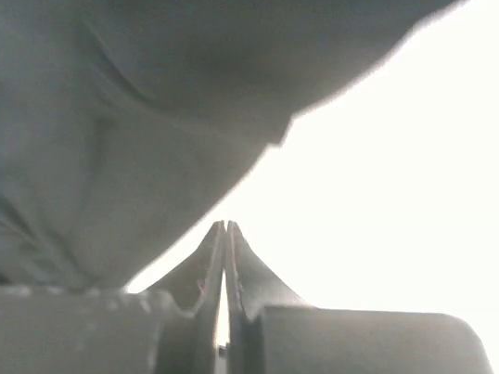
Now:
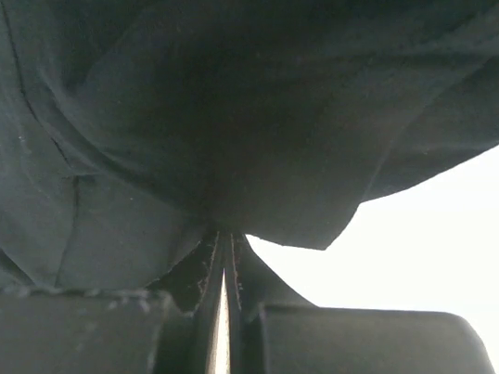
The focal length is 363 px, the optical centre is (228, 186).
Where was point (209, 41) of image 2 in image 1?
out of view
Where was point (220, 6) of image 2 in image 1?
out of view
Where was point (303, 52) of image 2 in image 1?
out of view
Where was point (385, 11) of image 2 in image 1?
out of view
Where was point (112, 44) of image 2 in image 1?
out of view
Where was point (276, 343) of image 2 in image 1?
on the gripper
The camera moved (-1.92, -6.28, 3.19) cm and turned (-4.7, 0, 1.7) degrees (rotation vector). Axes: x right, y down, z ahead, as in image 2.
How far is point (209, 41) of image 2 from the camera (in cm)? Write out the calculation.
Match in image 1: out of view, so can't triangulate
Estimated depth ≈ 10.1 cm
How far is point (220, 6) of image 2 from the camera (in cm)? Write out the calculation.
Match in image 1: out of view, so can't triangulate
Estimated depth ≈ 9.3 cm
